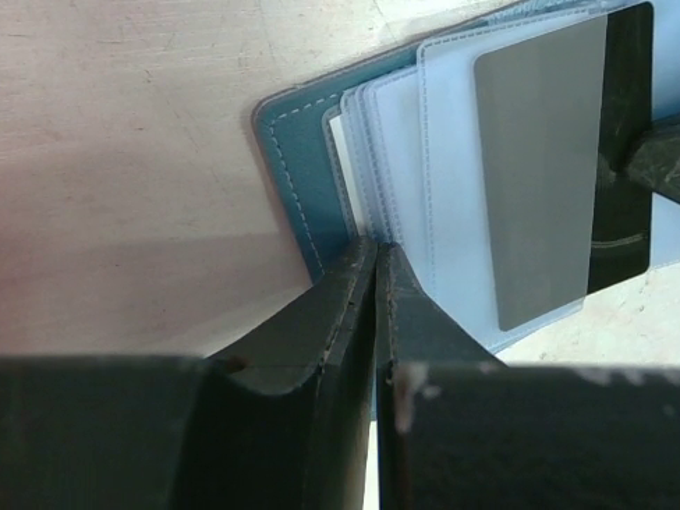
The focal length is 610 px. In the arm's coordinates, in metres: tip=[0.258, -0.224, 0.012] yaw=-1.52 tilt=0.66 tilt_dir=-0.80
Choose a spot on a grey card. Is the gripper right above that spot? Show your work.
Grey card: pixel (537, 78)
Where the gripper would land: (364, 239)
Gap right in the picture ≈ 0.044 m
Gap up in the picture ≈ 0.039 m
Picture right, in the arm's axes = (cos(yaw), sin(yaw)) = (cos(-1.52), sin(-1.52)) = (0.051, -0.999)
Picture up, in the arm's axes = (-sin(yaw), cos(yaw)) = (0.999, 0.051)
Move = gap right * picture right + gap up * picture up = 0.044 * (0.051, -0.999) + 0.039 * (0.999, 0.051) = (0.041, -0.042) m
New position = tip + move = (0.258, -0.224) + (0.041, -0.042) = (0.299, -0.266) m
Length of the move = sqrt(0.041^2 + (-0.042)^2) = 0.059 m
Lined up (within 0.02 m)? 0.059 >= 0.02, so no
